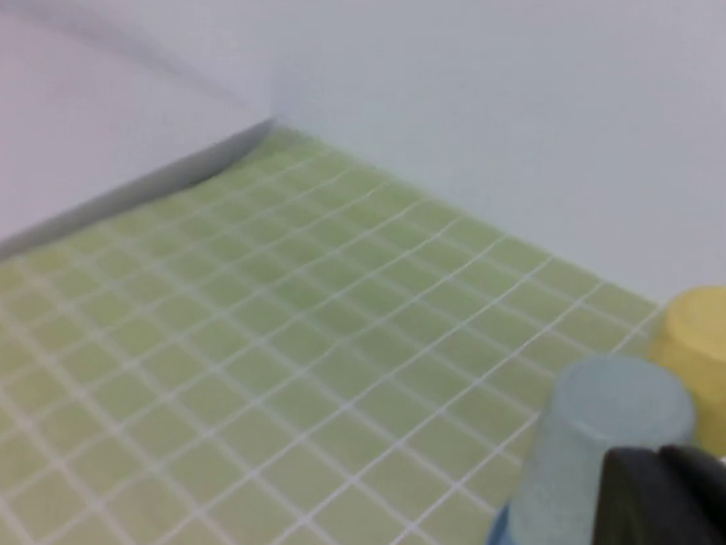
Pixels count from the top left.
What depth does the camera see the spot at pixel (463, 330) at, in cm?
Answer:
55 cm
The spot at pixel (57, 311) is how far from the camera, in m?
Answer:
0.58 m
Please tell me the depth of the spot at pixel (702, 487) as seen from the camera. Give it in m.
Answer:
0.10 m
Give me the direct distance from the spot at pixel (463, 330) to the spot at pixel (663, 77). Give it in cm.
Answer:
21 cm
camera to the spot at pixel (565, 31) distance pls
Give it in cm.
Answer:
55 cm
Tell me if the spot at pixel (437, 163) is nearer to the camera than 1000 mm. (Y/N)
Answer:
Y
